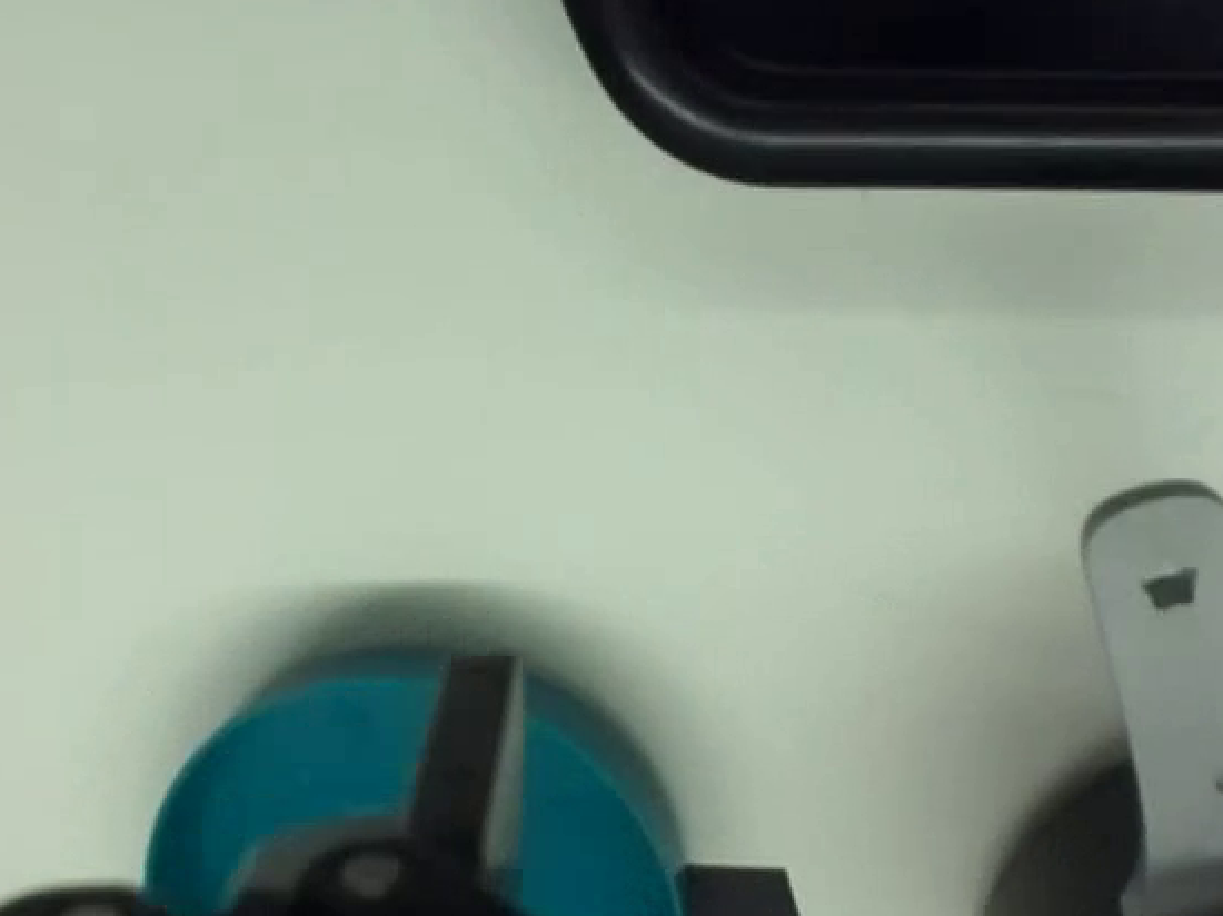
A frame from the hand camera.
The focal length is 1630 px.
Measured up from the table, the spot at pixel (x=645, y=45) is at 1 inch.
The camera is 12 inches above the table.
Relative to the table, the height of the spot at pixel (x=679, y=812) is 0 inches.
